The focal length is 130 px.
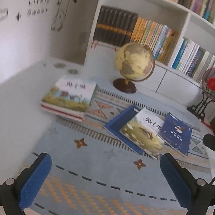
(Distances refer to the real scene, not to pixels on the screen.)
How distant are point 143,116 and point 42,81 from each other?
0.522m

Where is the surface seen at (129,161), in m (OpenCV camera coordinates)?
(0.071, 0.170, 0.381)

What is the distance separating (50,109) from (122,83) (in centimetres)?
44.2

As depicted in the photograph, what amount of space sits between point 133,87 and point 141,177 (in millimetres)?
503

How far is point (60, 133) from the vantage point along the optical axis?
1.308 feet

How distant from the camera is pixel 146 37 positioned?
68.0 centimetres

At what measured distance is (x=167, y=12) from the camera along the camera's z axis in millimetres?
652

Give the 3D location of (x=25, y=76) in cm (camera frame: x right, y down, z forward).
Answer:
(-45.0, -18.1, 60.4)

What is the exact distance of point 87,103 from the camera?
1.536 feet

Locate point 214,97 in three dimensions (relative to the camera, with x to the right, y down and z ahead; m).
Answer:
(0.681, -0.080, 0.630)

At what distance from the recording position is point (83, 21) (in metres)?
2.606

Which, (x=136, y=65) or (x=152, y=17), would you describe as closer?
(x=136, y=65)

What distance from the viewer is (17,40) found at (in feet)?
3.960

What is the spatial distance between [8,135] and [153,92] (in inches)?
31.51

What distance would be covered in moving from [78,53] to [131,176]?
336.5cm

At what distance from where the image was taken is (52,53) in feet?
6.985

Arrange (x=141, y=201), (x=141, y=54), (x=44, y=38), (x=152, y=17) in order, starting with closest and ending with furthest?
(x=141, y=201)
(x=141, y=54)
(x=152, y=17)
(x=44, y=38)

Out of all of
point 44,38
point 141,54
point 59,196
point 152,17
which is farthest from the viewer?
point 44,38

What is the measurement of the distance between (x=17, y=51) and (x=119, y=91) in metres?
1.531

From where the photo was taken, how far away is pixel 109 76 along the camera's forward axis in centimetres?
80.8

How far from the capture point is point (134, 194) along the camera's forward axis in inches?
11.66

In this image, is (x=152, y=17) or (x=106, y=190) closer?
(x=106, y=190)

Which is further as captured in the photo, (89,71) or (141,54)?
(89,71)
